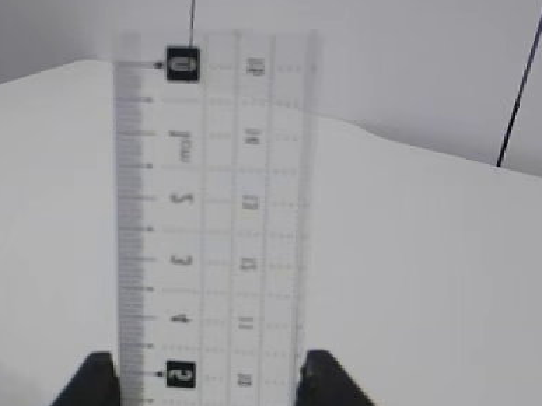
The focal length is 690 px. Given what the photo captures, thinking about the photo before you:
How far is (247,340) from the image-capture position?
11.0 centimetres

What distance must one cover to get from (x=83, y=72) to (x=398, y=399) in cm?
68.1

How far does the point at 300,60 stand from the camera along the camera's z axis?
103mm

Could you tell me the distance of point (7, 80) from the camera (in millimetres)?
1060

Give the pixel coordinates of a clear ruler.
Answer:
(212, 269)

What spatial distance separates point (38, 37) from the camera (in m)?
0.998

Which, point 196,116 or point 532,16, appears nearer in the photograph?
point 196,116

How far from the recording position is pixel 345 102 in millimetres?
838

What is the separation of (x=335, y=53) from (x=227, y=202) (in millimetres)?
739

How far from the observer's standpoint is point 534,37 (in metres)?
0.729

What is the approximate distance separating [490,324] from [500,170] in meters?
0.297

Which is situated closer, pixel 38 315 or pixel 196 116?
pixel 196 116

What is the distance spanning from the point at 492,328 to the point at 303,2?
47.2cm

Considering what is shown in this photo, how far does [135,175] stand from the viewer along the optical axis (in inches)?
4.09

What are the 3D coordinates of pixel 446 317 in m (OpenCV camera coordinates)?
(0.121, 0.080, 0.489)

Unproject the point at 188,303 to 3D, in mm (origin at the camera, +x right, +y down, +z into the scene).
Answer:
(-13, 16, 108)

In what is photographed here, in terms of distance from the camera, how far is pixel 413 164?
73.6 centimetres

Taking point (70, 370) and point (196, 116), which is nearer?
point (196, 116)
